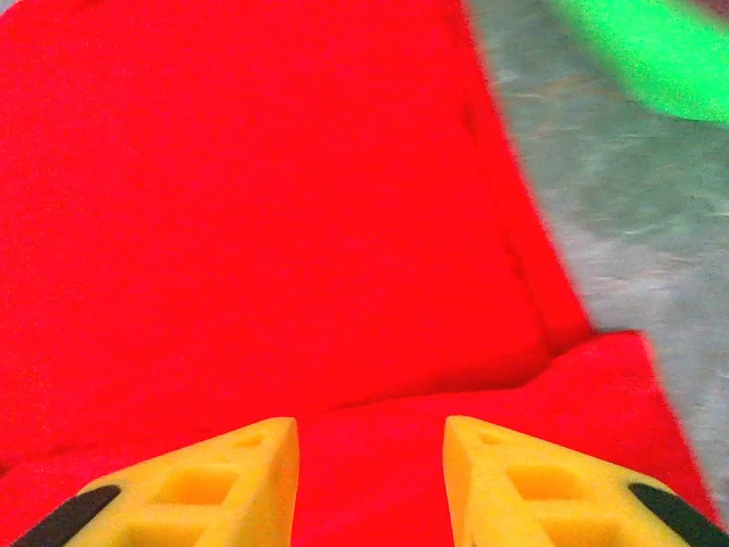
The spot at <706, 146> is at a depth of 169 millimeters.
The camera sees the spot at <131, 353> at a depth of 241 millimeters.
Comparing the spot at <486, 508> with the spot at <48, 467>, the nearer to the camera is the spot at <486, 508>.
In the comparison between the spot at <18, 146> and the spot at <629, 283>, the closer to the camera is the spot at <629, 283>.
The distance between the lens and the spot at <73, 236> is 260 millimeters.
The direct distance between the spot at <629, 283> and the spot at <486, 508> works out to 145 millimeters.
